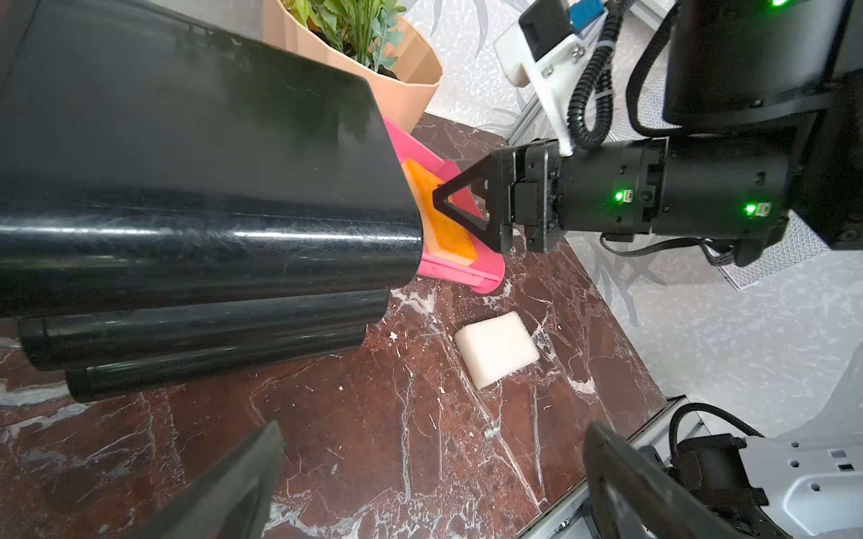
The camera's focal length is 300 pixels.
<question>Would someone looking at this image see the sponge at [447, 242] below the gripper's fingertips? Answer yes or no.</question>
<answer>No.</answer>
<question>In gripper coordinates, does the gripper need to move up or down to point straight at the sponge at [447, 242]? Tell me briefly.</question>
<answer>Move down.</answer>
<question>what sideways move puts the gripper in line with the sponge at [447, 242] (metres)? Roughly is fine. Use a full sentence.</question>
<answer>The left/right displacement of the sponge at [447, 242] relative to the tool tip is 0.02 m right.</answer>
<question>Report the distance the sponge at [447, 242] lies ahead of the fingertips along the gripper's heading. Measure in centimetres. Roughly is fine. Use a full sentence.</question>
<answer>The approach-axis offset between the TCP and the sponge at [447, 242] is 22 cm.</answer>
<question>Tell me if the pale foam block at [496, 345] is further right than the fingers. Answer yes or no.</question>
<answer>Yes</answer>
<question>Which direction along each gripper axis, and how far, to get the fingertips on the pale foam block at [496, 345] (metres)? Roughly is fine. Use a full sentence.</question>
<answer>Move the gripper 0.09 m right, 0.17 m down and 0.25 m forward.</answer>
